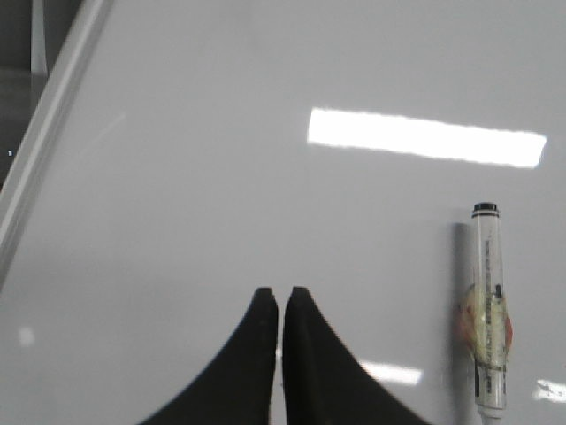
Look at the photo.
**Question:** I'm trying to figure out if the point at 261,309 or the marker located at 487,311 is closer to the camera. Which? Return JSON.
**Answer:** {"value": "point at 261,309"}

**Question:** closer one? the point at 27,295 / the point at 152,38
Return JSON.
**Answer:** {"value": "point at 27,295"}

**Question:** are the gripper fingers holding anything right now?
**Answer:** No, nothing is held between the fingers.

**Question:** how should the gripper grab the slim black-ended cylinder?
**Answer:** gently, across its narrow body

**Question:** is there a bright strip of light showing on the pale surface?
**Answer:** Yes, a bright white strip shows on it.

**Question:** Which is further into the scene, the point at 321,162 or the point at 479,367? Return JSON.
**Answer:** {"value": "point at 321,162"}

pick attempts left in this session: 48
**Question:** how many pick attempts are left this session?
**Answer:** There are 48 pick attempts left.

